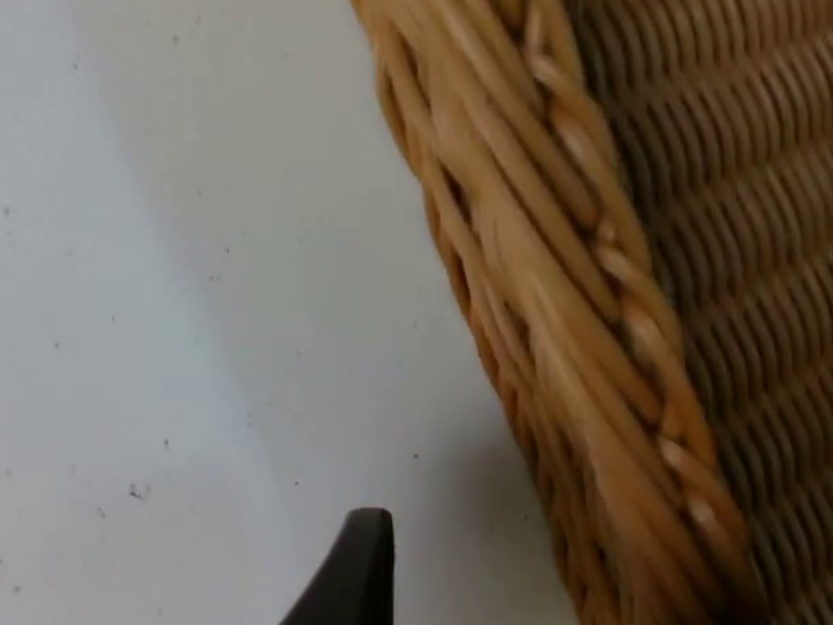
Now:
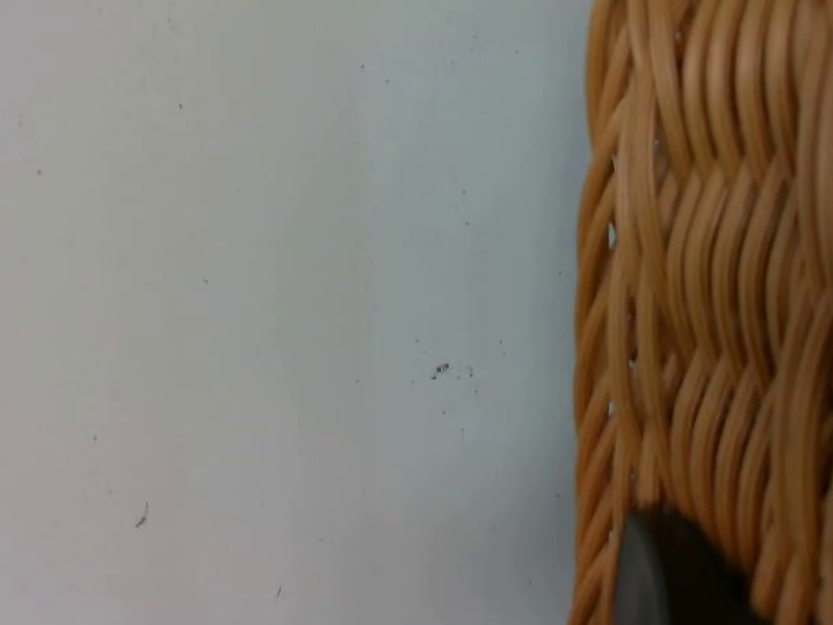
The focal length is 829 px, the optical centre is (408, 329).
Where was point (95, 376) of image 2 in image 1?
out of view
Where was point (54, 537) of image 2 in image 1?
out of view
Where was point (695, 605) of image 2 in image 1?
on the gripper
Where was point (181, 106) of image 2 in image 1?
out of view
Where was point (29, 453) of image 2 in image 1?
out of view
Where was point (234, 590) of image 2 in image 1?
out of view
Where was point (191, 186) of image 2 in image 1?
out of view
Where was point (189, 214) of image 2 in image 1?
out of view
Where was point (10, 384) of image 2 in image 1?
out of view
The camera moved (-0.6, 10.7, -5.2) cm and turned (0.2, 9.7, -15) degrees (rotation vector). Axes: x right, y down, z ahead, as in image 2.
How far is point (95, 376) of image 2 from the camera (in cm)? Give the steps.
Match in image 1: out of view, so can't triangulate
Estimated depth ~ 19.6 cm
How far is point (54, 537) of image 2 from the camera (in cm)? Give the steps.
Match in image 1: out of view, so can't triangulate
Estimated depth ~ 19.4 cm
